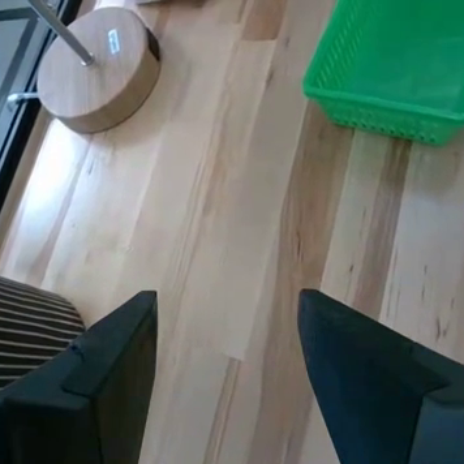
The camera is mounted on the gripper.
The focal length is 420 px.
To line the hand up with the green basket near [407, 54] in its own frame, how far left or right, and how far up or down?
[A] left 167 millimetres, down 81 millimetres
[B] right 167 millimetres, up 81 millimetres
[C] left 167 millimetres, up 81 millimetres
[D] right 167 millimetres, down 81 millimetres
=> [B] right 167 millimetres, up 81 millimetres
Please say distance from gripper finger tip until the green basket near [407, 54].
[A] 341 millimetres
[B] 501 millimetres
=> [A] 341 millimetres
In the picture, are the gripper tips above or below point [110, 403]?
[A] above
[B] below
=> [A] above
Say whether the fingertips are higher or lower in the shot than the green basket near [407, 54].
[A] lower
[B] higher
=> [A] lower
